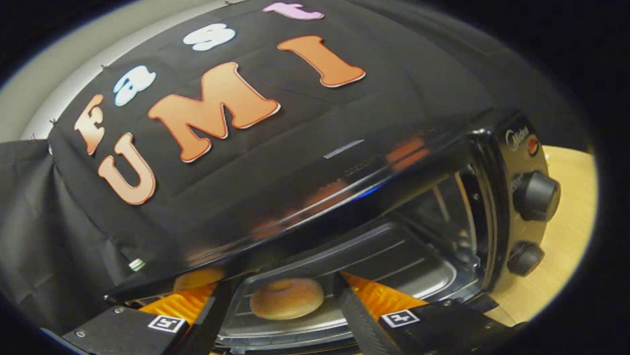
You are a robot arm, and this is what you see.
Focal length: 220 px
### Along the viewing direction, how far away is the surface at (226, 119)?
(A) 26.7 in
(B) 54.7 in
A

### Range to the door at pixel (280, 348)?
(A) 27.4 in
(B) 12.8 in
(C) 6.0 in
C

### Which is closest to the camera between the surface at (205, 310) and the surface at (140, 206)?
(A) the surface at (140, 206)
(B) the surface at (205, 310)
B

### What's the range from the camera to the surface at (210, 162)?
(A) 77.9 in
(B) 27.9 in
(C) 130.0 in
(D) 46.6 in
B

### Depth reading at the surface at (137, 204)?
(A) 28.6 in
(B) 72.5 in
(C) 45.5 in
A

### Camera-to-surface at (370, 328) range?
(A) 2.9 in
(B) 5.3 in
A

